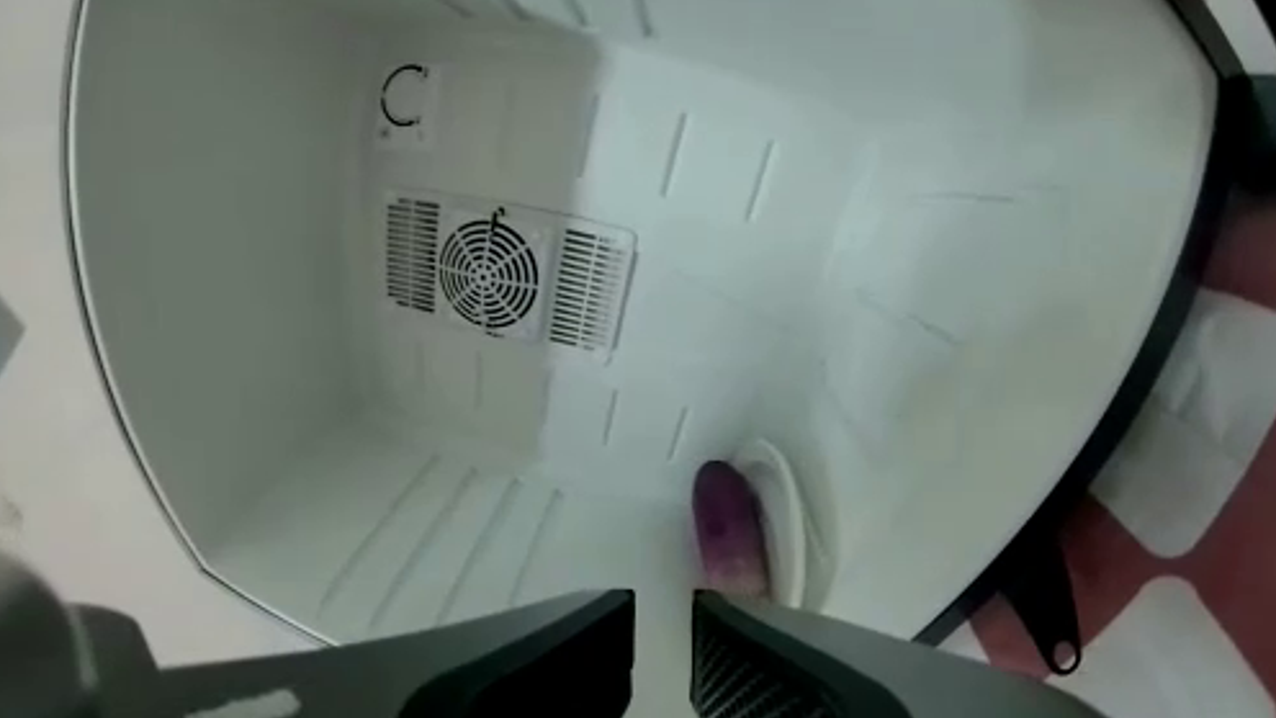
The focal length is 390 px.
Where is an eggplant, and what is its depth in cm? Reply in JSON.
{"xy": [726, 515], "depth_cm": 28.6}
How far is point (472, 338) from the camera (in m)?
0.303
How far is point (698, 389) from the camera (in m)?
0.316
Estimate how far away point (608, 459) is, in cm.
35.3
